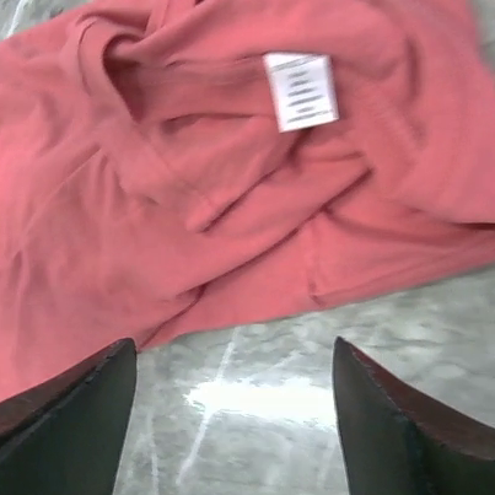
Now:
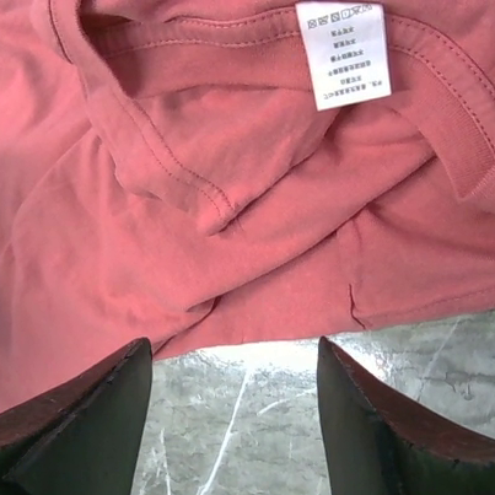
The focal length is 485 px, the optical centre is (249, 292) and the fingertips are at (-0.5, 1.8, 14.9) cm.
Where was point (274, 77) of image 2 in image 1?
[249, 107]
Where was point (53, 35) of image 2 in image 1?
[79, 73]
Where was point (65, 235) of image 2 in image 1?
[70, 240]
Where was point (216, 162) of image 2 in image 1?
[204, 173]
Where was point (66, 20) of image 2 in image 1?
[93, 62]
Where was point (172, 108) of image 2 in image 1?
[169, 133]
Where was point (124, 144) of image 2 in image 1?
[129, 160]
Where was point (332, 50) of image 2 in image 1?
[292, 88]
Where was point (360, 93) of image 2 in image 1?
[314, 119]
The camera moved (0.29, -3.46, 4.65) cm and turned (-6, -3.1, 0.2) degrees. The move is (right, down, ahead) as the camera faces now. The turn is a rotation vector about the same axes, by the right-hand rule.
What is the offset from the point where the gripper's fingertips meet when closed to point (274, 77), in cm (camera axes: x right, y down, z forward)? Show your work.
Match in image 1: (249, 107)
Lens distortion: small
With the camera's turn undone = (249, 107) rotated by (6, 3.1, -0.2) degrees = (275, 46)
Disparity in y = 46 − 77 = -31 px
Pixels from centre = 46 − 292 = -246 px
Depth = (focal length × move down − pixels from centre × move ahead) / disparity = (485 × (-3.46) − (-246) × 4.65) / (-31) = (-1678.1 − (-1143.9)) / (-31) = -534.2 / (-31) = 17.2 cm
Right of the camera = (x − centre x) × depth / focal length = (274 − 249) × 17.2 / 485 = 0.9 cm
Down from the camera = (y − centre y) × depth / focal length = (77 − 292) × 17.2 / 485 = -7.6 cm
Offset = (right, down, depth) − fingertips = (0.9, -7.6, 17.2) − (-0.5, 1.8, 14.9) = (1.4, -9.4, 2.3) cm
Is that point where the fingertips would close? no
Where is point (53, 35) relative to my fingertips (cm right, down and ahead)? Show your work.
Match in image 1: (79, 73)
Lens distortion: small
With the camera's turn undone = (79, 73) rotated by (6, 3.1, -0.2) degrees = (99, 14)
Disparity in x = 99 − 53 = 46 px
Pixels from centre = 99 − 249 = -150 px
Depth = (focal length × move right − pixels from centre × move ahead) / disparity = (485 × 0.29 − (-150) × 4.65) / 46 = (140.65 − (-697.5)) / 46 = 838.15 / 46 = 18.2 cm
Right of the camera ≈ -7.4 cm
Down from the camera ≈ -9.8 cm
Offset = (right, down, depth) − fingertips = (-7.4, -9.8, 18.2) − (-0.5, 1.8, 14.9) = (-6.9, -11.6, 3.3) cm
Is that point where the fingertips would close? no
